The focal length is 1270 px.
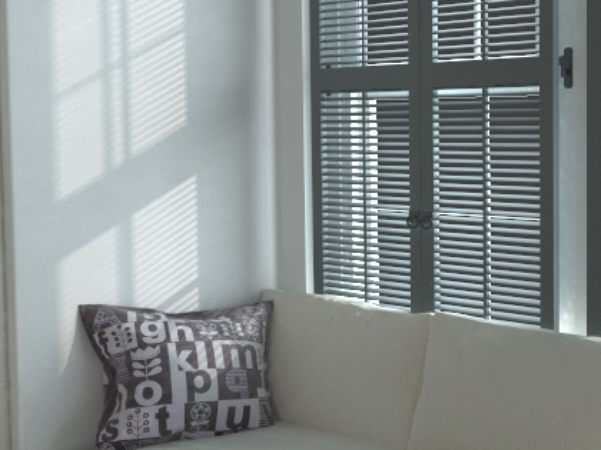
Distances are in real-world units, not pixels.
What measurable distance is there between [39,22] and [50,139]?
0.28m

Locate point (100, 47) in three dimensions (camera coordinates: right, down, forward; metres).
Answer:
(-0.49, -0.44, 3.27)

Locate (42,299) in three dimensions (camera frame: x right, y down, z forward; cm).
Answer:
(-62, 18, 321)

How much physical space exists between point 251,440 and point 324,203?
671mm

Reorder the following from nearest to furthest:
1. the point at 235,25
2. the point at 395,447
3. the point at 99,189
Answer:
the point at 395,447, the point at 99,189, the point at 235,25

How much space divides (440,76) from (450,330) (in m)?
0.62

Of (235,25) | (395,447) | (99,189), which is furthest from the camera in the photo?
(235,25)

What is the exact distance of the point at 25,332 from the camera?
10.4 feet

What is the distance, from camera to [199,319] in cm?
340

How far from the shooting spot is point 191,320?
334 centimetres

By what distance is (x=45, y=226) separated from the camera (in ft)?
10.5

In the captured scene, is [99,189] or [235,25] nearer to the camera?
[99,189]

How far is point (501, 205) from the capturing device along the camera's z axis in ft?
9.64

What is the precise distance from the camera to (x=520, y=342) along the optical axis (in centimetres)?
281

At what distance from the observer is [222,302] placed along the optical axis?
11.6ft

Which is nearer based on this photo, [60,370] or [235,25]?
[60,370]

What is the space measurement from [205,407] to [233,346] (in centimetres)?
18

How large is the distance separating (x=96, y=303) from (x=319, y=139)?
0.72 metres

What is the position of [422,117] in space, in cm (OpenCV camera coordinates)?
(30, -27, 312)

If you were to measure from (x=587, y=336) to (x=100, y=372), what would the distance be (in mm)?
1269

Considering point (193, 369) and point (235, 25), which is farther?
point (235, 25)

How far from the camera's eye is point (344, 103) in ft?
11.4

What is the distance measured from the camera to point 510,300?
2927 millimetres
